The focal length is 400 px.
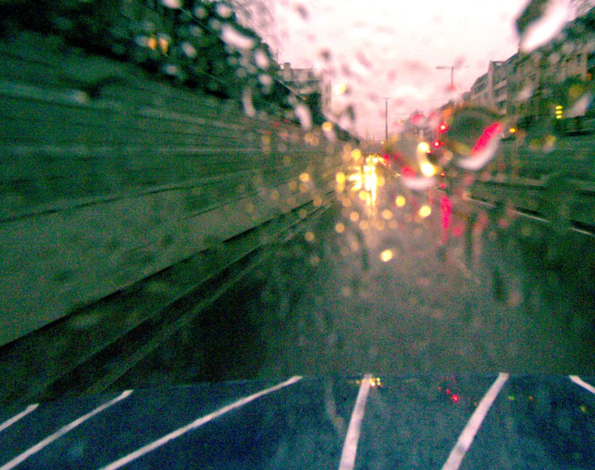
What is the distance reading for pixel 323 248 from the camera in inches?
349

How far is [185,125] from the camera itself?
6456 millimetres

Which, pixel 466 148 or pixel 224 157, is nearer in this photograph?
pixel 224 157

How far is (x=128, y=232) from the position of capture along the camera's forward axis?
5191 millimetres

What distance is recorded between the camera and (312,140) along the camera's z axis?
18268 millimetres

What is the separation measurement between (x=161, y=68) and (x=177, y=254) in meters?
2.65

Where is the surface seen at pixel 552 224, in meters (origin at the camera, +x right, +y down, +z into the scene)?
(6.57, -0.22, 9.51)

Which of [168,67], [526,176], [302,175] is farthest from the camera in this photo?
[526,176]

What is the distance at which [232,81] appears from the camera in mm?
8907

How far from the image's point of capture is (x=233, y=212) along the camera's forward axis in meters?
8.46

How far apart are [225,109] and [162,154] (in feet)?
8.43

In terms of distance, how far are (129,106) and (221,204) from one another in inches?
126

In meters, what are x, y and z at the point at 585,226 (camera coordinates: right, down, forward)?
(6.53, -0.13, 8.26)

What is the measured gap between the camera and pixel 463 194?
20.5 metres

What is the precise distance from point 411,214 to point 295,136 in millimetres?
5098

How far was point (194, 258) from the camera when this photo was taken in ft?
22.6

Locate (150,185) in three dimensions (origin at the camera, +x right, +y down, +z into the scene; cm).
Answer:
(-188, -68, 561)

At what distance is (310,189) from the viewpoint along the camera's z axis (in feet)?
58.3

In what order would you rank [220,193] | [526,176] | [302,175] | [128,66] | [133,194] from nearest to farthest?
[128,66], [133,194], [220,193], [302,175], [526,176]

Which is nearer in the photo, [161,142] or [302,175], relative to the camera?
[161,142]

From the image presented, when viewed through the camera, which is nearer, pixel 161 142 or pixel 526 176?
pixel 161 142

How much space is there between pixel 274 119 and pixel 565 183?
81.4 ft

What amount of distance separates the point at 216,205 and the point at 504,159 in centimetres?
3974
